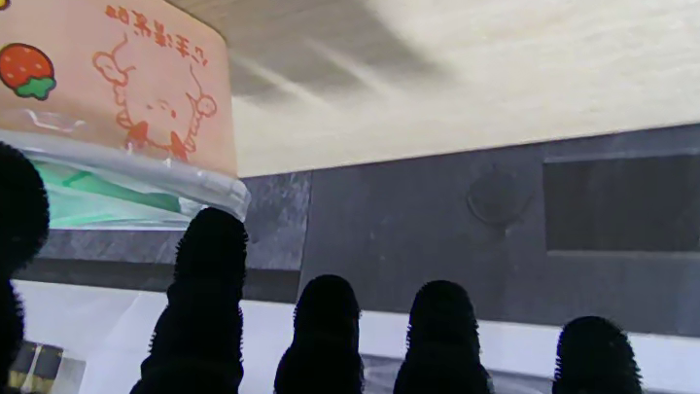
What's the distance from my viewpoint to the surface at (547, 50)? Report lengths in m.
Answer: Looks like 0.195 m.
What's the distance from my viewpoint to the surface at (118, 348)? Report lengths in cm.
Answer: The camera is 47.7 cm from the surface at (118, 348).
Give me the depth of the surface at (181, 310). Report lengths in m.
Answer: I'd say 0.109 m.
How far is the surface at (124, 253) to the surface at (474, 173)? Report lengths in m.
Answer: Just about 0.323 m.
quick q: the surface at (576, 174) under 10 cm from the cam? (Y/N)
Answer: N
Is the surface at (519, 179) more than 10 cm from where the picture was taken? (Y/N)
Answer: Y
